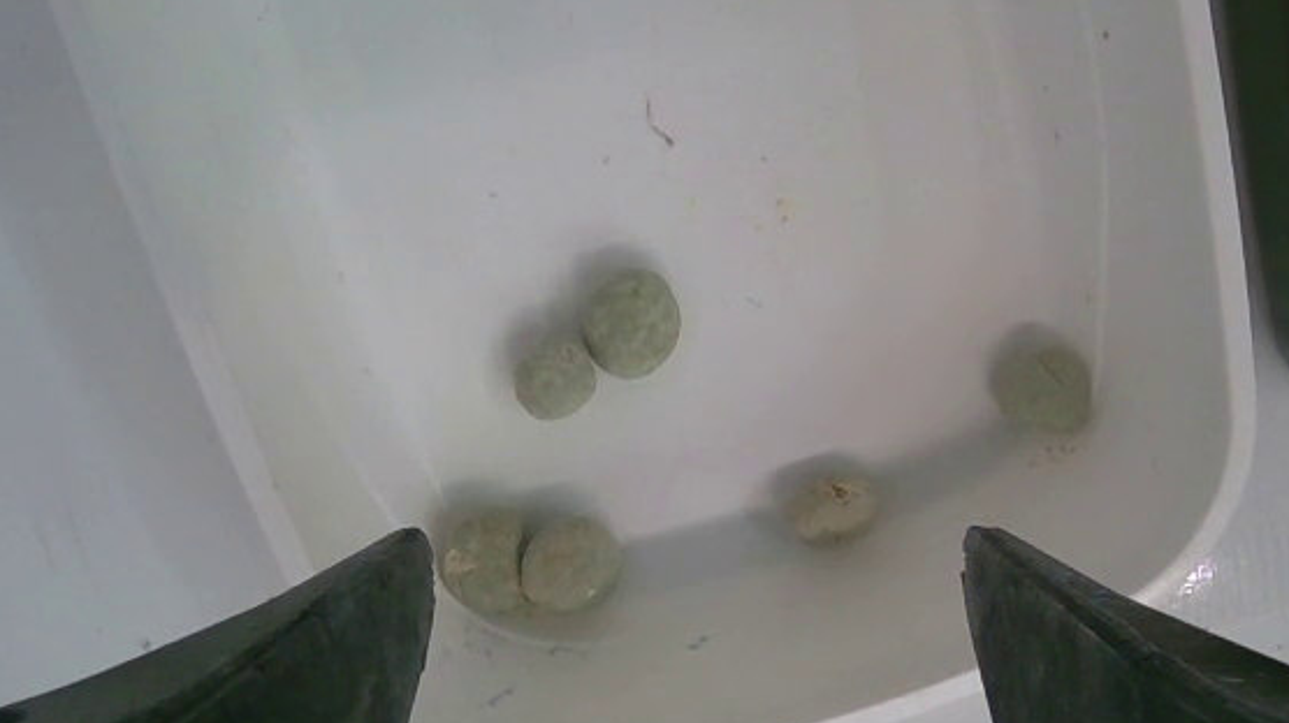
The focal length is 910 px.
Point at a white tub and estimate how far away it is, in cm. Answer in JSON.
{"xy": [900, 123], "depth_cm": 30.8}
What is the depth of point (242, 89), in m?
0.28
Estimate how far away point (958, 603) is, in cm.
29.5
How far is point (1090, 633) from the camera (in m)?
0.10
